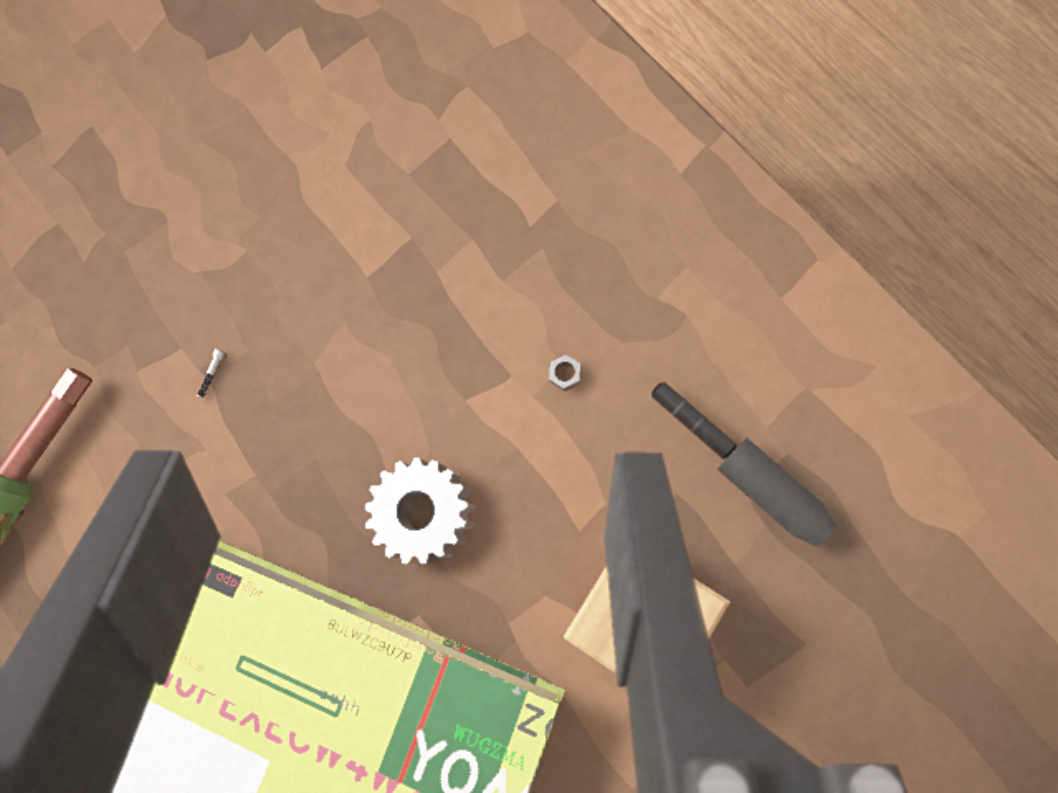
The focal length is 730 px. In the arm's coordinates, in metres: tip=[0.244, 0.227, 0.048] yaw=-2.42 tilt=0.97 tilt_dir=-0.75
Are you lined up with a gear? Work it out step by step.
Gear: pixel (397, 512)
Spot straight below the gripper: (516, 525)
Offset right in the image ≈ -0.036 m
Offset up in the image ≈ 0.003 m
Image right, in the arm's axes = (cos(yaw), sin(yaw)) = (cos(-2.42), sin(-2.42)) = (-0.751, -0.661)
Image up, in the arm's axes = (-sin(yaw), cos(yaw)) = (0.661, -0.751)
Move = offset right × image right + offset up × image up = -0.036 × (-0.751, -0.661) + 0.003 × (0.661, -0.751) = (0.029, 0.022) m
Target = tip + move = (0.244, 0.227) + (0.029, 0.022) = (0.273, 0.249) m
Length of the move = √(0.029² + 0.022²) = 0.036 m
Lined up (within 0.02 m)? 0.036 ≥ 0.02, so no
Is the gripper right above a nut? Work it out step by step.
Nut: pixel (561, 364)
Spot straight below the gripper: (516, 525)
Offset right in the image ≈ 0.014 m
Offset up in the image ≈ 0.051 m
Image right, in the arm's axes = (cos(yaw), sin(yaw)) = (cos(-2.42), sin(-2.42)) = (-0.751, -0.661)
Image up, in the arm's axes = (-sin(yaw), cos(yaw)) = (0.661, -0.751)
Move = offset right × image right + offset up × image up = 0.014 × (-0.751, -0.661) + 0.051 × (0.661, -0.751) = (0.023, -0.048) m
Target = tip + move = (0.244, 0.227) + (0.023, -0.048) = (0.267, 0.179) m
Length of the move = √(0.023² + (-0.048)²) = 0.053 m
Lined up (within 0.02 m)? 0.053 ≥ 0.02, so no
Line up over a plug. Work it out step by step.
Plug: pixel (754, 473)
Spot straight below the gripper: (516, 525)
Offset right in the image ≈ 0.071 m
Offset up in the image ≈ 0.015 m
Image right, in the arm's axes = (cos(yaw), sin(yaw)) = (cos(-2.42), sin(-2.42)) = (-0.751, -0.661)
Image up, in the arm's axes = (-sin(yaw), cos(yaw)) = (0.661, -0.751)
Move = offset right × image right + offset up × image up = 0.071 × (-0.751, -0.661) + 0.015 × (0.661, -0.751) = (-0.043, -0.058) m
Target = tip + move = (0.244, 0.227) + (-0.043, -0.058) = (0.201, 0.169) m
Length of the move = √((-0.043)² + (-0.058)²) = 0.072 m
Already lined up (within 0.02 m)? 0.072 ≥ 0.02, so no
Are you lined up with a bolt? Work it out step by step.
Bolt: pixel (212, 370)
Spot straight below the gripper: (516, 525)
Offset right in the image ≈ -0.105 m
Offset up in the image ≈ 0.053 m
Image right, in the arm's axes = (cos(yaw), sin(yaw)) = (cos(-2.42), sin(-2.42)) = (-0.751, -0.661)
Image up, in the arm's axes = (-sin(yaw), cos(yaw)) = (0.661, -0.751)
Move = offset right × image right + offset up × image up = -0.105 × (-0.751, -0.661) + 0.053 × (0.661, -0.751) = (0.114, 0.030) m
Target = tip + move = (0.244, 0.227) + (0.114, 0.030) = (0.358, 0.257) m
Length of the move = √(0.114² + 0.030²) = 0.118 m
Lined up (within 0.02 m)? 0.118 ≥ 0.02, so no
